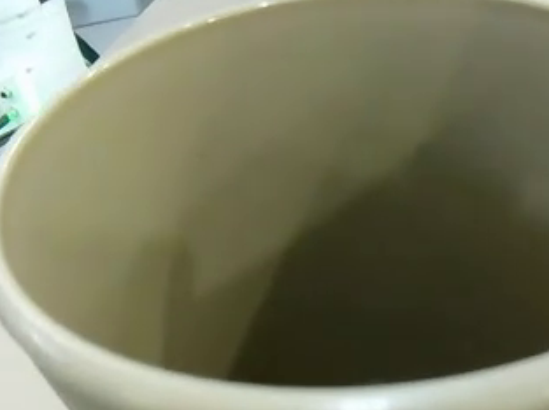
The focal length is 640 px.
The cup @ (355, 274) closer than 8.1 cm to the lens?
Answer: Nope.
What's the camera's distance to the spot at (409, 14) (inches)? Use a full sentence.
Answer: Looking through the camera, the spot at (409, 14) is about 4.2 in away.
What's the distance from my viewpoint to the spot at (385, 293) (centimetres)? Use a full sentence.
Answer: The distance from the camera to the spot at (385, 293) is 13.2 cm.
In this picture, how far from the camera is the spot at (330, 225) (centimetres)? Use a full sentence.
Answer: Along the camera's viewing axis, the spot at (330, 225) is 12.5 cm out.
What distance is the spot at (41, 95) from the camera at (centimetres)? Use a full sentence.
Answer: Looking through the camera, the spot at (41, 95) is about 79.0 cm away.
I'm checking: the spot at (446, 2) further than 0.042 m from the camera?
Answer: Yep.
